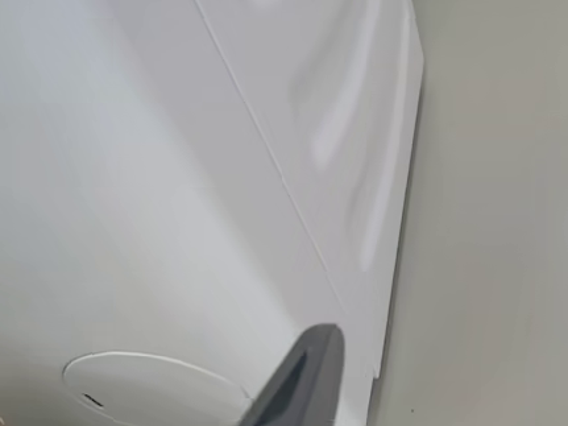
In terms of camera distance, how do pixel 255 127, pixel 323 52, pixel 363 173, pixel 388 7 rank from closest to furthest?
pixel 255 127 < pixel 323 52 < pixel 363 173 < pixel 388 7

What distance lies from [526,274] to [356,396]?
169mm

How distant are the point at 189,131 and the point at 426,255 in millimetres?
301

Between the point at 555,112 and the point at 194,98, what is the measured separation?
1.409 feet

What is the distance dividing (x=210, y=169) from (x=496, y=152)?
1.220 ft

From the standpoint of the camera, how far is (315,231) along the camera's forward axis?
342 millimetres

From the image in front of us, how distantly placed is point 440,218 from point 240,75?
29.1cm

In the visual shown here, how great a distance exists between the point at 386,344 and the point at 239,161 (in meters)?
0.234

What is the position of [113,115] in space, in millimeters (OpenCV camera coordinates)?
(-53, -32, 233)

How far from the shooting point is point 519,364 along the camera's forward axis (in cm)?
40.8

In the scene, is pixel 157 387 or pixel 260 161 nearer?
pixel 260 161

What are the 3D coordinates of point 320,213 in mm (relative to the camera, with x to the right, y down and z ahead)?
(20, 0, 352)

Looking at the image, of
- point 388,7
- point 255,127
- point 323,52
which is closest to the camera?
point 255,127

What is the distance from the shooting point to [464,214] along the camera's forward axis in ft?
1.702

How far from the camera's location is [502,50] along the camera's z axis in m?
0.655

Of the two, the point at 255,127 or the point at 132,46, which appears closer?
the point at 132,46

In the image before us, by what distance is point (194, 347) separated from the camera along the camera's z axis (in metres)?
0.343

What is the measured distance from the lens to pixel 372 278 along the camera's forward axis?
431 millimetres

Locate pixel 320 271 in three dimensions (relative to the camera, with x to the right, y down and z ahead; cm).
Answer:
(2.0, 3.1, 34.5)

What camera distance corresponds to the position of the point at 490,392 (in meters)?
0.403

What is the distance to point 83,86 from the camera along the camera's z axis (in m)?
0.226

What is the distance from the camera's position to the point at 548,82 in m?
0.601
